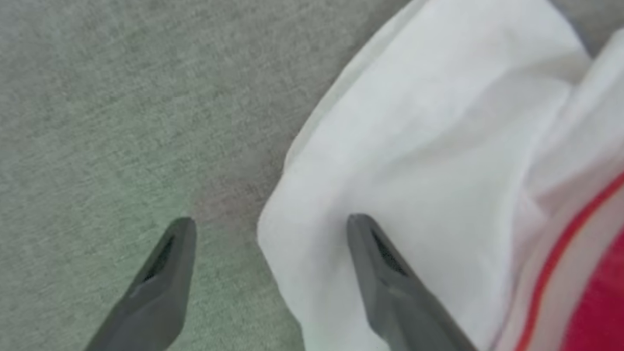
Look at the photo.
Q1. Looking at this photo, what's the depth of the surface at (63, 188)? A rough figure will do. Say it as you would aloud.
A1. twelve centimetres

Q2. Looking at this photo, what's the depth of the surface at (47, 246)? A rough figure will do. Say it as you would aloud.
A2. twelve centimetres

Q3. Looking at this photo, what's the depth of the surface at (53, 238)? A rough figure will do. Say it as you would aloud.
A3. twelve centimetres

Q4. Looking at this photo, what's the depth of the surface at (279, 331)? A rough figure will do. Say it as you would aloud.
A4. thirteen centimetres

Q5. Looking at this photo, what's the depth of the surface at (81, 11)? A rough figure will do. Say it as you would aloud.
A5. eleven centimetres

